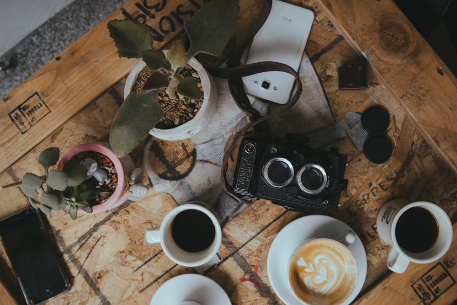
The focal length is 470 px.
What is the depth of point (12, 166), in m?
0.672
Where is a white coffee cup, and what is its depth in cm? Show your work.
Location: (188, 234)
Edge pixels: (148, 242), (220, 227)
Span in the image = sqrt((220 - 148)**2 + (242 - 227)**2) = 74 px
Actual span ~ 10.3 cm
Depth = focal length * actual span / span in the image = 470 * 10.3 / 74 = 65.4 cm
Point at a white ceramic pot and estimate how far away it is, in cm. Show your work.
Location: (199, 115)
Edge pixels: (125, 83), (212, 115)
Span in the image = sqrt((212 - 125)**2 + (115 - 83)**2) = 93 px
Actual span ~ 11.6 cm
Depth = focal length * actual span / span in the image = 470 * 11.6 / 93 = 58.6 cm
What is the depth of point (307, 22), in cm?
66.5
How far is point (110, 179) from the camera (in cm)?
62.6
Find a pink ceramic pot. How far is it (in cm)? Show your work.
Location: (118, 167)
Edge pixels: (82, 144), (122, 203)
Span in the image = sqrt((122 - 82)**2 + (203 - 144)**2) = 71 px
Actual span ~ 9.1 cm
Depth = focal length * actual span / span in the image = 470 * 9.1 / 71 = 60.2 cm
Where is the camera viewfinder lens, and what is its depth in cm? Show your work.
Location: (278, 172)
Edge pixels: (263, 173), (293, 171)
Span in the image = sqrt((293 - 263)**2 + (173 - 171)**2) = 30 px
Actual span ~ 4.0 cm
Depth = focal length * actual span / span in the image = 470 * 4.0 / 30 = 62.7 cm
